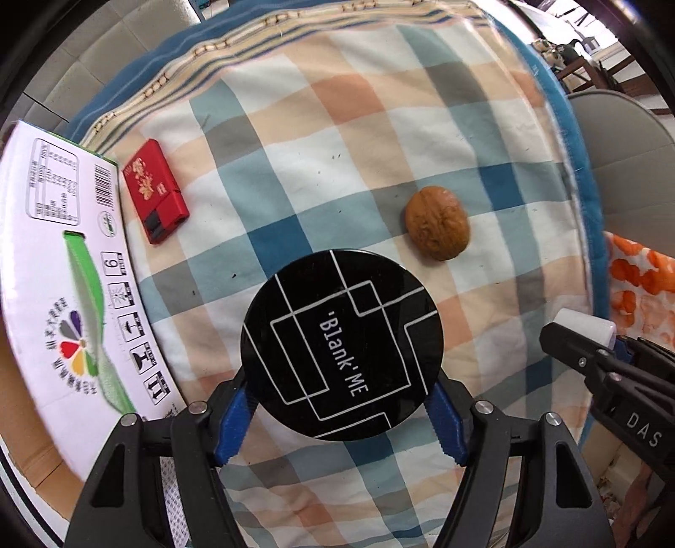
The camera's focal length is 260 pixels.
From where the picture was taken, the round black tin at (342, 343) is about 9 cm away.
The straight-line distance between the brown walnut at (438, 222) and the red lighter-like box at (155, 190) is 15 cm.
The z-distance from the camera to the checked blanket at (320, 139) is 11 cm.
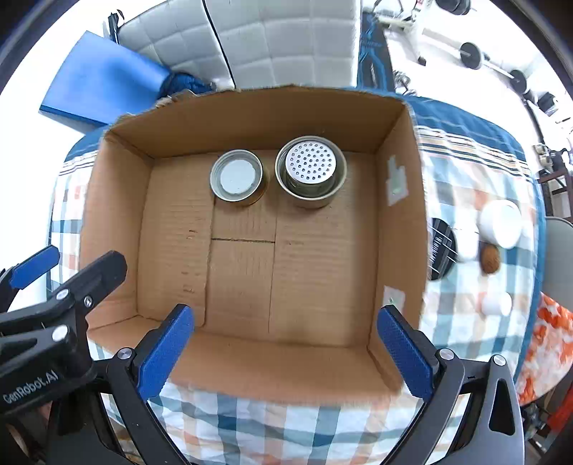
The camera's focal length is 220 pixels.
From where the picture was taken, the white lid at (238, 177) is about 24 cm away.
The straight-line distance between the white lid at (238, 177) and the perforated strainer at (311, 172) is 9 cm.
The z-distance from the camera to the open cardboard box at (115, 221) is 22 cm.
